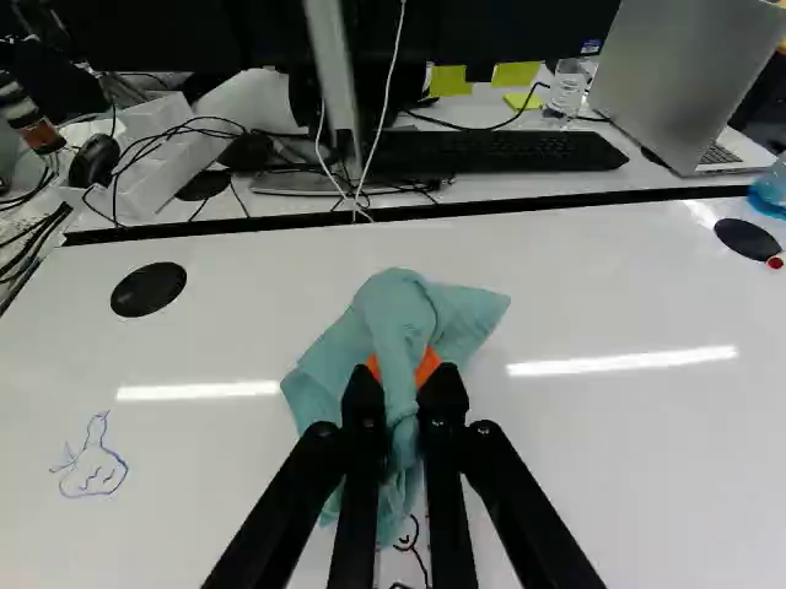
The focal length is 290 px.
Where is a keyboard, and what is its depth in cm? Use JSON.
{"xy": [405, 152], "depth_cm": 48.5}
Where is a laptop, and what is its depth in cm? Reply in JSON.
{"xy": [680, 64], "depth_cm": 44.1}
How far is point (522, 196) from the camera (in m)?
0.464
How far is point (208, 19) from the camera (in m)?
0.358
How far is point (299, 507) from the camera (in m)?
0.099
